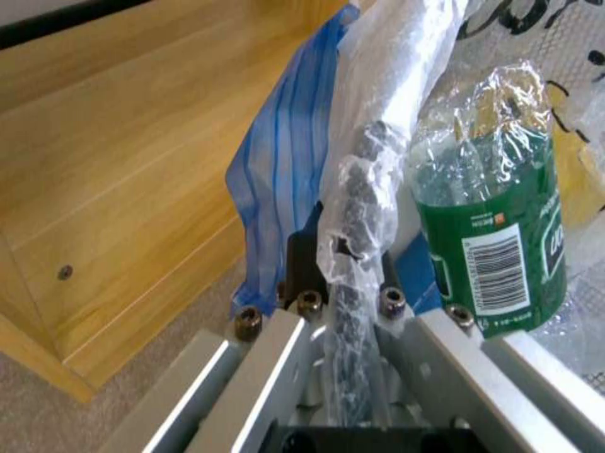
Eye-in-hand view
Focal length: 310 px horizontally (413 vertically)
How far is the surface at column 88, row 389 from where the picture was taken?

approximately 34.0 centimeters

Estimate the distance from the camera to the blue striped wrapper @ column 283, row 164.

approximately 17.6 centimeters

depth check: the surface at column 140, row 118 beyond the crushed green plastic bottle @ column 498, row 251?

yes

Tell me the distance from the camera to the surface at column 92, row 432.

approximately 34.2 centimeters

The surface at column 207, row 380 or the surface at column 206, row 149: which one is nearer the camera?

the surface at column 207, row 380

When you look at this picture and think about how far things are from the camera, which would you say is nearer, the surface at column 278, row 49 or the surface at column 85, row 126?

the surface at column 85, row 126

